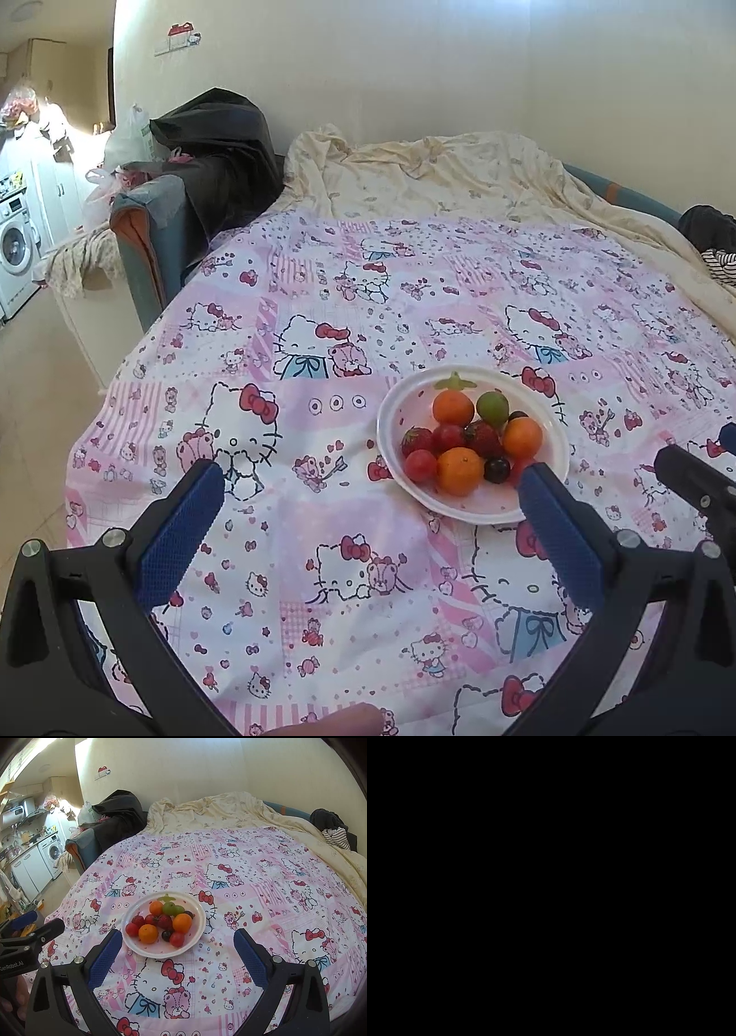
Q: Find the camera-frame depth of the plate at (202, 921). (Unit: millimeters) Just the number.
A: 306
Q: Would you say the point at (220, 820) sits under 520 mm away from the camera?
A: No
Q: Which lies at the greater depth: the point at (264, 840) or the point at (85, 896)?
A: point at (264, 840)
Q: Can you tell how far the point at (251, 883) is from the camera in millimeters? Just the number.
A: 374
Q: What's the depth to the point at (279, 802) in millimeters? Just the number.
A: 857
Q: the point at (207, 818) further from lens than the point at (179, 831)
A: Yes
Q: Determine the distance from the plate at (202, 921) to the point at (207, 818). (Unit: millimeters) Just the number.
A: 1108
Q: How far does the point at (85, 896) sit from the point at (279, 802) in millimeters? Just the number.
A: 1571
